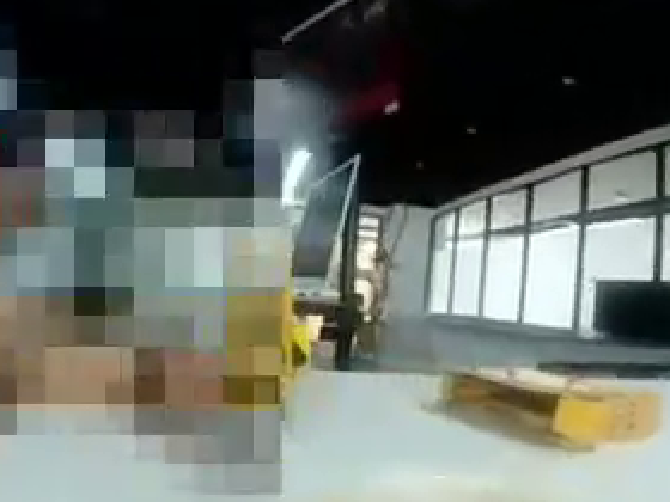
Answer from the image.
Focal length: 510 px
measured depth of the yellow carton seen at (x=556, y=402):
0.4 m
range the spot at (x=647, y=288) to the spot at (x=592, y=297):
0.8 m
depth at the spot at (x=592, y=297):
3.9 m
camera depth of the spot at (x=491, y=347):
2.6 m
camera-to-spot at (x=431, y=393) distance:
0.7 m
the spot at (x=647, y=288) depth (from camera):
3.2 m
